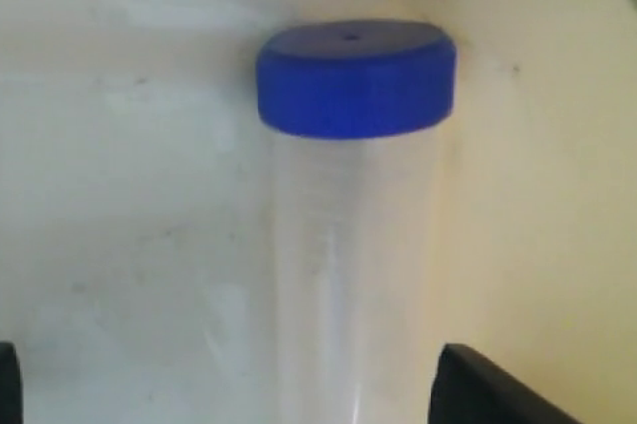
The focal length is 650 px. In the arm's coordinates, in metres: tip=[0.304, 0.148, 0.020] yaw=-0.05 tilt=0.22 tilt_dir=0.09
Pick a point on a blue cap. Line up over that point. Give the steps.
Blue cap: pixel (357, 77)
Spot straight below the gripper: (213, 345)
Gap right in the image ≈ 0.015 m
Gap up in the image ≈ 0.057 m
Image right, in the arm's axes = (cos(yaw), sin(yaw)) = (cos(-0.05), sin(-0.05)) = (0.999, -0.050)
Image up, in the arm's axes = (-sin(yaw), cos(yaw)) = (0.050, 0.999)
Move = gap right * image right + gap up * image up = 0.015 * (0.999, -0.050) + 0.057 * (0.050, 0.999) = (0.018, 0.056) m
Target = tip + move = (0.304, 0.148) + (0.018, 0.056) = (0.322, 0.204) m
Distance to move = sqrt(0.018^2 + 0.056^2) = 0.059 m
Lined up already (within 0.02 m)? 0.059 >= 0.02, so no
